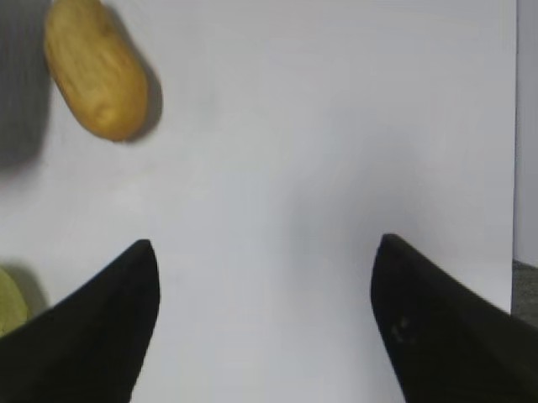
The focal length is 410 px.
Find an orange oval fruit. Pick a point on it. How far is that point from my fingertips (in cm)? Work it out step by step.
Where the fingertips would meet: pixel (266, 272), depth ≈ 12.1 cm
Orange oval fruit: pixel (95, 70), depth ≈ 30.3 cm
Forward = object depth − fingertip depth = 30.3 − 12.1 = 18.2 cm
Right of the fingertips ≈ -12.7 cm
Down from the fingertips ≈ -11.0 cm
Straight-line distance = √(forward² + right² + down²) = √(18.2² + (-12.7)² + (-11.0)²) = 24.8 cm
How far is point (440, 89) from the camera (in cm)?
37.2
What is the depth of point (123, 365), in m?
0.094
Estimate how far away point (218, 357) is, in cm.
36.7
